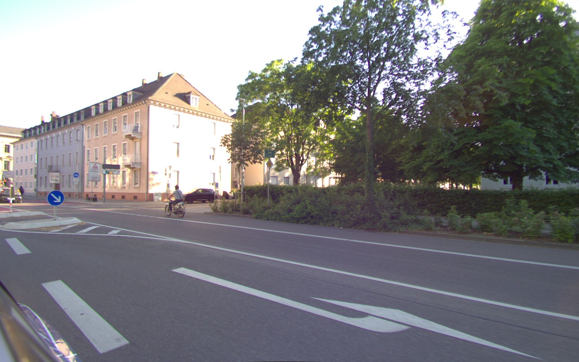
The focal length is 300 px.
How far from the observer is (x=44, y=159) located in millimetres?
56108

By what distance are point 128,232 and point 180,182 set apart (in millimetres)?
28403

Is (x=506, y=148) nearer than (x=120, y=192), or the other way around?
(x=506, y=148)

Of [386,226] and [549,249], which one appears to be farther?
[386,226]

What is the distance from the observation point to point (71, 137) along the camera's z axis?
160 feet

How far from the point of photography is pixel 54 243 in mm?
8044

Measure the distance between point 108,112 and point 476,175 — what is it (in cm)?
4438

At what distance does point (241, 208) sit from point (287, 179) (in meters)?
33.0

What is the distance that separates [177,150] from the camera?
37.1m

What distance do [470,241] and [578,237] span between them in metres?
2.64

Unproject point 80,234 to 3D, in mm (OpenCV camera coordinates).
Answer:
(-6339, 1651, 9325)

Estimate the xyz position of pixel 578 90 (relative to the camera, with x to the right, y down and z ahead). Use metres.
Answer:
(16.75, -4.94, 17.20)

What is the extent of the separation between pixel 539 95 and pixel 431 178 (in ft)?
20.6

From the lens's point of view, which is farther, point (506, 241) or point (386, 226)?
point (386, 226)

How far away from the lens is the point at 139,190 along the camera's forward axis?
115 ft

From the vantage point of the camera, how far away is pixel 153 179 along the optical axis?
113 feet

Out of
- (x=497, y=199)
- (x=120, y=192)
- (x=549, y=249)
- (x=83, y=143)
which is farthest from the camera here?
(x=83, y=143)

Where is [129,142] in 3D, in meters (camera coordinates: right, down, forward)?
(-19.13, -4.50, 36.93)

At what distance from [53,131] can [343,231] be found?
2531 inches

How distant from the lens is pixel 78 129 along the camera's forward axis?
4660cm

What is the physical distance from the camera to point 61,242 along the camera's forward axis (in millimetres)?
8073

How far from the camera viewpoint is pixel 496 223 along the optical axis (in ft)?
31.1

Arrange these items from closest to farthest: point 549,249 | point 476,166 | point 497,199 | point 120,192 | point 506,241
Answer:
point 549,249 → point 506,241 → point 497,199 → point 476,166 → point 120,192
